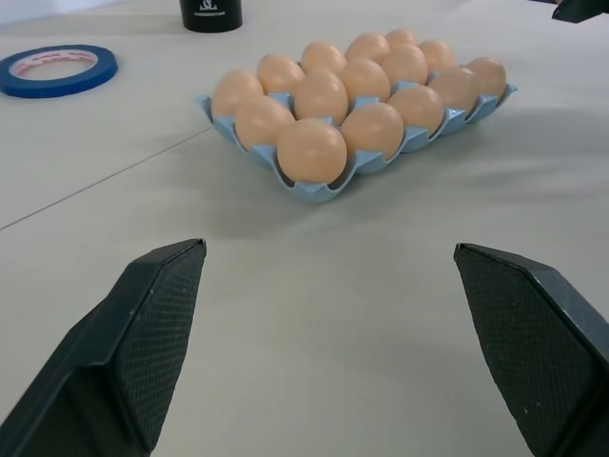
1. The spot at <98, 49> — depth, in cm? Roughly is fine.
42
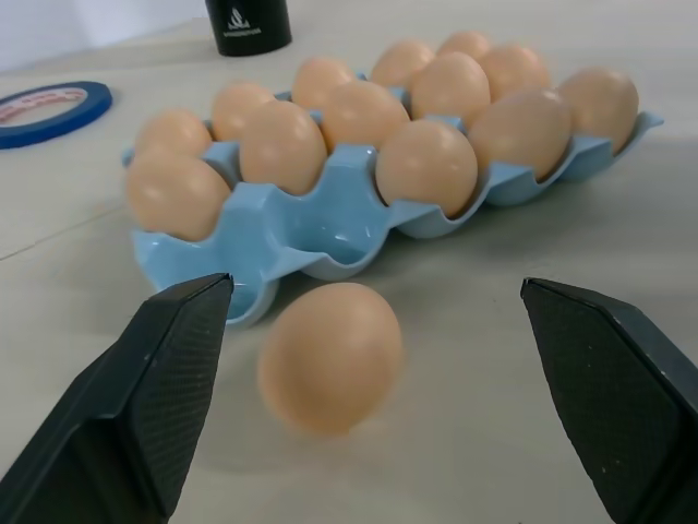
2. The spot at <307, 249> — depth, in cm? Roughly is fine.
17
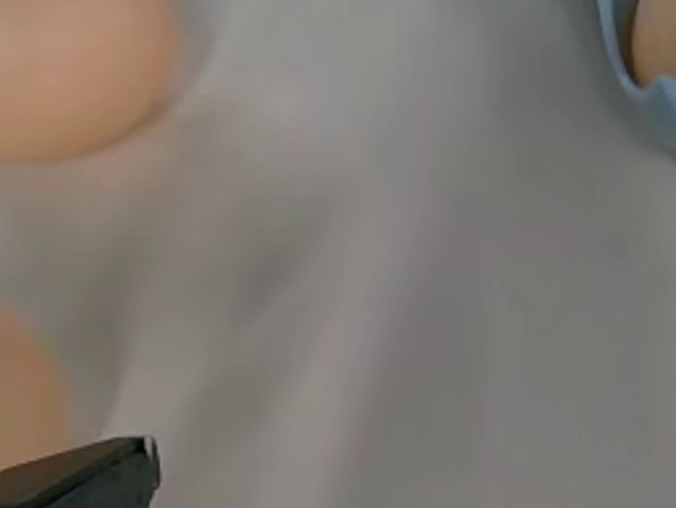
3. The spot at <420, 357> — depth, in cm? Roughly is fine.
17
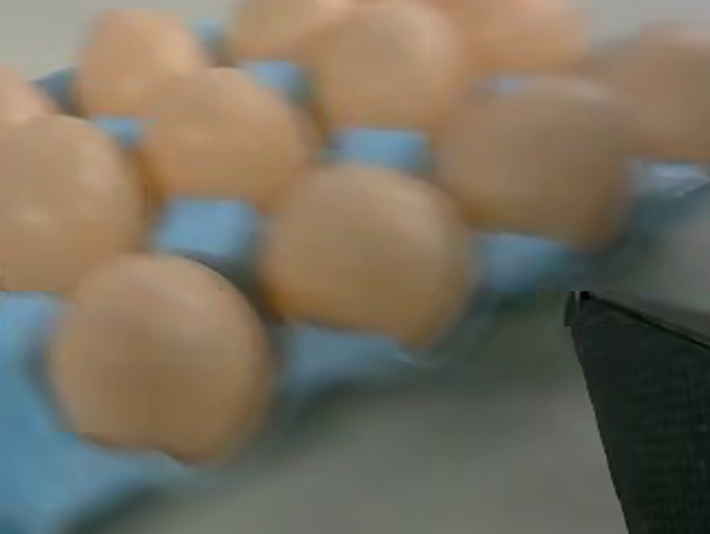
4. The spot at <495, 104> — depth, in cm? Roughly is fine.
21
